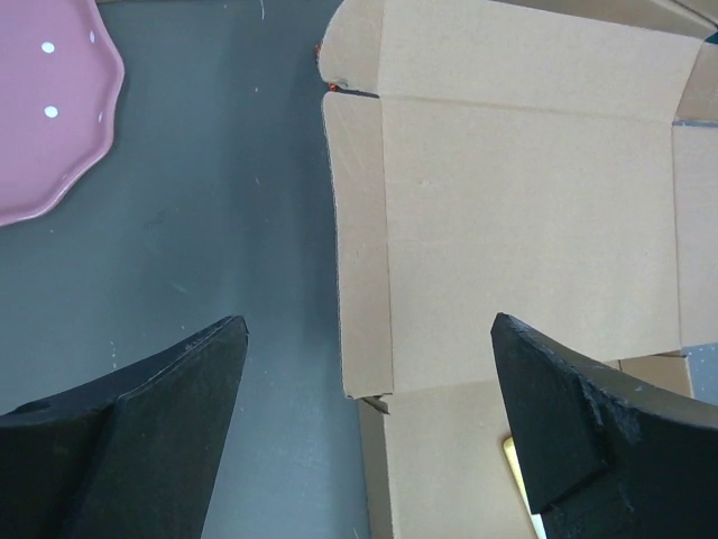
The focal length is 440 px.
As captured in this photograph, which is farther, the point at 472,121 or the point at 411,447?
the point at 411,447

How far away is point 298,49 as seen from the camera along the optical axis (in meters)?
0.331

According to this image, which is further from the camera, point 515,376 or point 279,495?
point 279,495

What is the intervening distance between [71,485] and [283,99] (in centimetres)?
30.4

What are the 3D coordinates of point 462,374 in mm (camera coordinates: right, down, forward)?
(63, 67, 283)

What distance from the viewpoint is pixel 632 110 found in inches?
13.03

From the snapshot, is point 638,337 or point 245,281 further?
point 638,337

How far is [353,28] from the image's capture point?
0.790ft

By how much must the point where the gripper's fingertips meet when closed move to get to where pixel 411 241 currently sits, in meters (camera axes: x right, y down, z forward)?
(0.028, -0.037, 0.123)

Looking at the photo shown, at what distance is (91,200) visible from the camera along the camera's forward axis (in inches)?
10.95

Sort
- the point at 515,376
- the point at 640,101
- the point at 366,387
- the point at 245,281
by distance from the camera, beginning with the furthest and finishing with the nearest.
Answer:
the point at 640,101, the point at 245,281, the point at 366,387, the point at 515,376

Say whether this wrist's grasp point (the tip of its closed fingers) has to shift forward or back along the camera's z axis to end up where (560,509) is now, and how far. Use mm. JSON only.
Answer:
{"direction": "back", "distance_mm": 52}

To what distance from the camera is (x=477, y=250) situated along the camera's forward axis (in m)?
0.287

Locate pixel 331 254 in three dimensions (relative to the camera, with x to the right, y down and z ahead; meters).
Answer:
(-0.025, -0.012, 0.325)

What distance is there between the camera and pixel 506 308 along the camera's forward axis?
294mm

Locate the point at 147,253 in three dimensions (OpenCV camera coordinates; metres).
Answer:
(-0.143, -0.011, 0.286)

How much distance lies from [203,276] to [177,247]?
0.084 ft

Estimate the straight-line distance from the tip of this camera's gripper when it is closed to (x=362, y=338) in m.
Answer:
0.106

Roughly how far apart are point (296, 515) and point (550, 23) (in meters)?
0.375

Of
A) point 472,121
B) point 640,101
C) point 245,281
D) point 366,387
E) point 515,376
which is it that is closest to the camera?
point 515,376

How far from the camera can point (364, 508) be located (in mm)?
317

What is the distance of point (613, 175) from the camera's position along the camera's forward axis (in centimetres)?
32.7

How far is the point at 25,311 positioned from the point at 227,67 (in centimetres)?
20.7

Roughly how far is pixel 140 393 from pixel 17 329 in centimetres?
24.2

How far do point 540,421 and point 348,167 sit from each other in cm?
18.4

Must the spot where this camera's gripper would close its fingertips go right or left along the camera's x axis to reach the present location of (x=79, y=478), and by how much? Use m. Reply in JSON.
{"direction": "left", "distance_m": 0.045}

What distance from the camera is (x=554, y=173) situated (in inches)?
12.25
